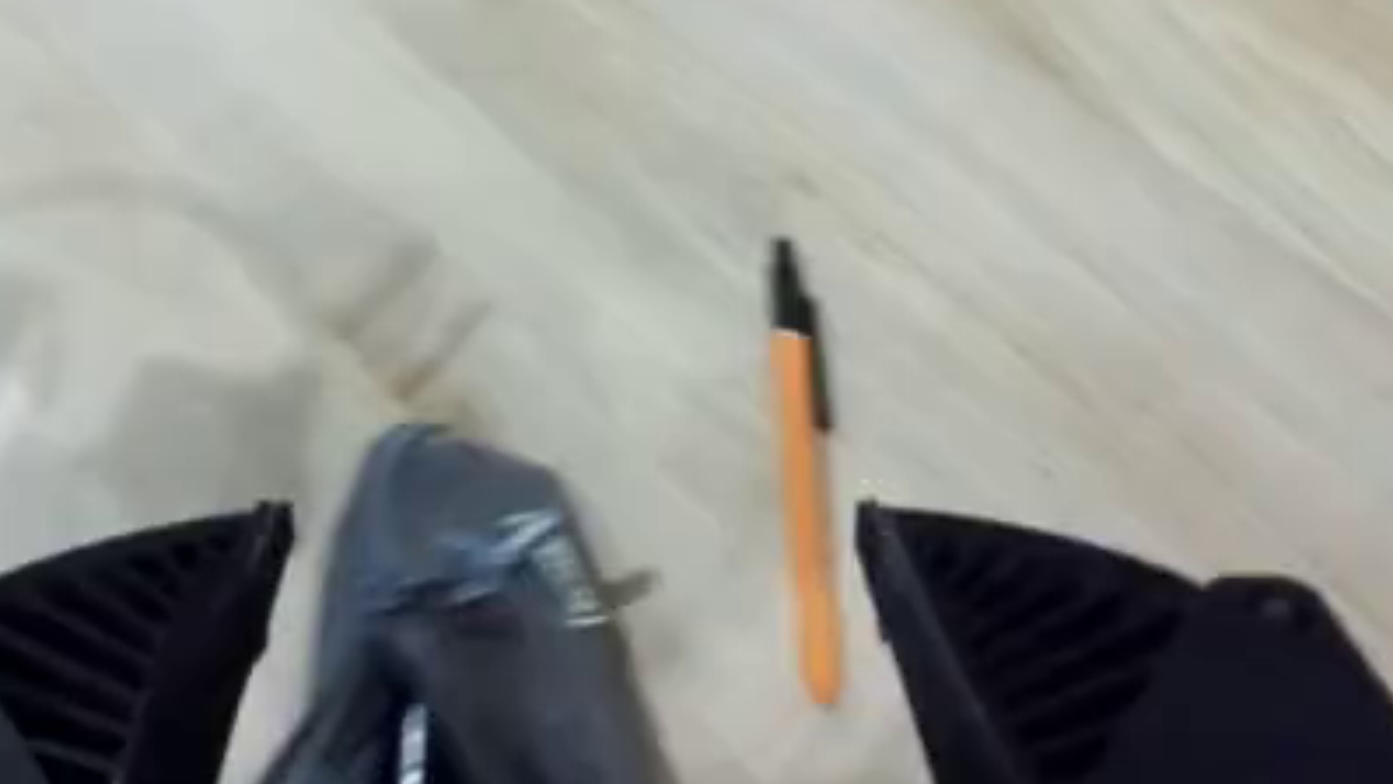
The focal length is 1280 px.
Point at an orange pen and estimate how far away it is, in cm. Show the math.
Location: (806, 509)
Edges: (786, 238), (827, 705)
Size in pixels = sqrt((827 - 786)^2 + (705 - 238)^2) = 469 px
Actual size: about 14.8 cm
Depth = focal length * actual size / size in pixels = 1280 * 14.8 / 469 = 40.4 cm
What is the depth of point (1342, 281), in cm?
38.5
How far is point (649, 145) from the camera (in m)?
0.438
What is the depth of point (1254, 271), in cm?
39.1
